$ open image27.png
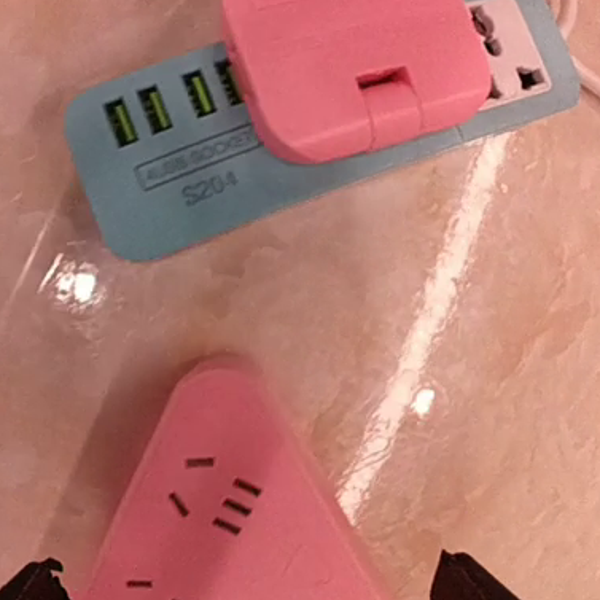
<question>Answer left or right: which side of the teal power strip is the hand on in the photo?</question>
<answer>Right.</answer>
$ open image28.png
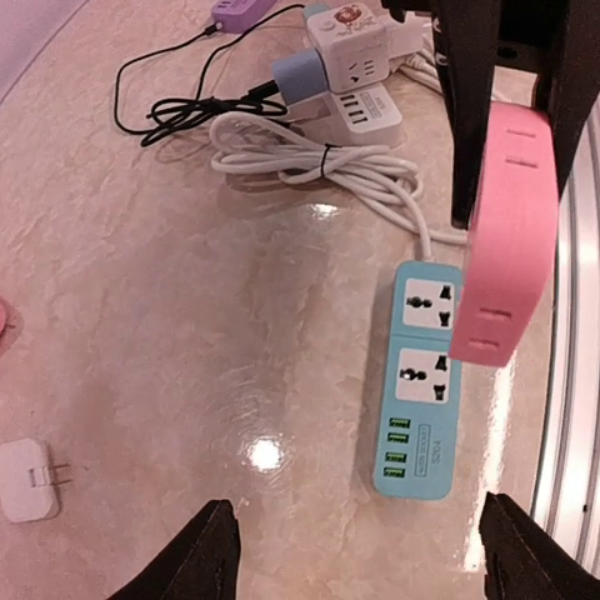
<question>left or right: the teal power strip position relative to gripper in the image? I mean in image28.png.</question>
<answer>Right.</answer>
